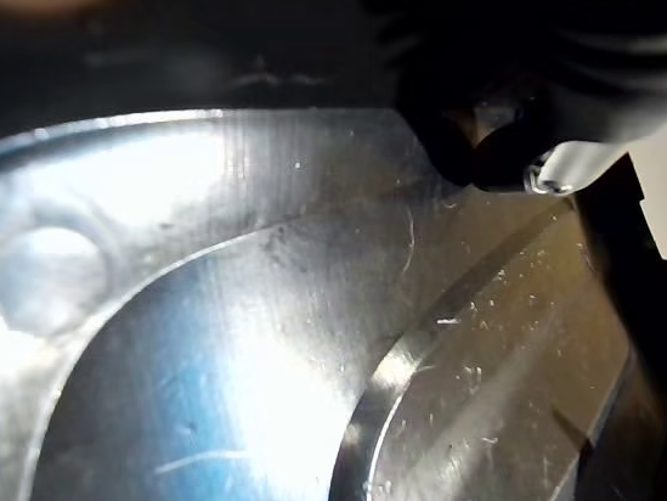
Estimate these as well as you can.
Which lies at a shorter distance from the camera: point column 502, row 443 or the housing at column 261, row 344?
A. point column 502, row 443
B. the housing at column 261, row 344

B

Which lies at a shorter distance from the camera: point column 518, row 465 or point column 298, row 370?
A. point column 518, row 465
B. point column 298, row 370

B

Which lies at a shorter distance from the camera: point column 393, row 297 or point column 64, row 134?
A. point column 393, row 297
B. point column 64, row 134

B

